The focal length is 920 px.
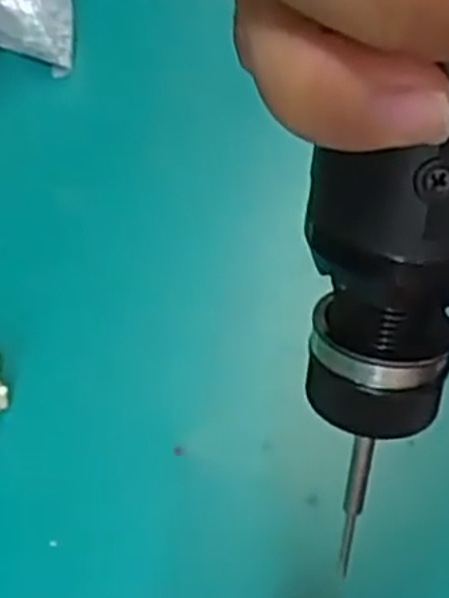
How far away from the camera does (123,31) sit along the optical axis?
43.2cm

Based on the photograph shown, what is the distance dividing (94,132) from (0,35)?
75 mm

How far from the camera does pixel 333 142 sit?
128 millimetres

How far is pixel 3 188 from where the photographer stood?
37.1 centimetres

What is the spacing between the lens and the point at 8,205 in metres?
0.365

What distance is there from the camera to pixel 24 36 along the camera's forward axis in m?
0.416

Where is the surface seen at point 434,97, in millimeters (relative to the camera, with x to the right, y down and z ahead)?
(28, -27, 120)

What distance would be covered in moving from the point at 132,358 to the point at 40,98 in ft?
0.500

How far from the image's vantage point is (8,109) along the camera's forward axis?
0.412 metres

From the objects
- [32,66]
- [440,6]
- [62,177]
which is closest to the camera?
[440,6]

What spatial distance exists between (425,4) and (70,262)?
25.4 cm

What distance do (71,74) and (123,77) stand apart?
25 millimetres

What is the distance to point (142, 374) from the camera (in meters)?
0.321

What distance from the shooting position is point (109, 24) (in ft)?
1.424

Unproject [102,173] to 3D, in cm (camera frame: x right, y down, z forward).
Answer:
(-5.0, -5.2, 37.8)

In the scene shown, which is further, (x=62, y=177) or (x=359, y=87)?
(x=62, y=177)

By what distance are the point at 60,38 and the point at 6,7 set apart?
0.089ft

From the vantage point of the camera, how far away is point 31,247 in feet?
1.152

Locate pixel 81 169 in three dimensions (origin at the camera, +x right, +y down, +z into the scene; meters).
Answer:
(-0.059, -0.054, 0.380)

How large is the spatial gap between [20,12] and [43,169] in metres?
0.082

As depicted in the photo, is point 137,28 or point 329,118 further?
point 137,28

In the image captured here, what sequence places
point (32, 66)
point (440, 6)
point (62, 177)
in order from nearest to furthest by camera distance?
point (440, 6), point (62, 177), point (32, 66)
